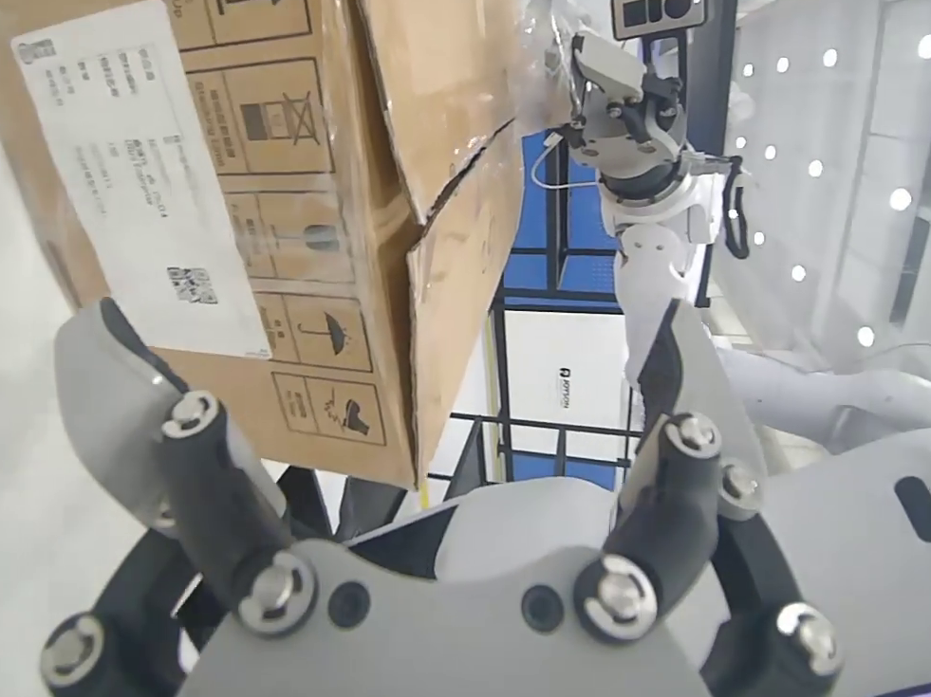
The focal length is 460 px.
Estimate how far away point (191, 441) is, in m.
0.073
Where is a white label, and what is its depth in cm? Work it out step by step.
Position in the image: (137, 174)
Endpoints: (85, 16), (188, 350)
Size in the image = sqrt((188 - 85)^2 + (350 - 16)^2) = 350 px
Physical size ≈ 11.9 cm
Distance = focal length * physical size / size in the image = 460 * 11.9 / 350 = 15.6 cm
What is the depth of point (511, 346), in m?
3.547
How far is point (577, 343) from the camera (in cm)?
340.3
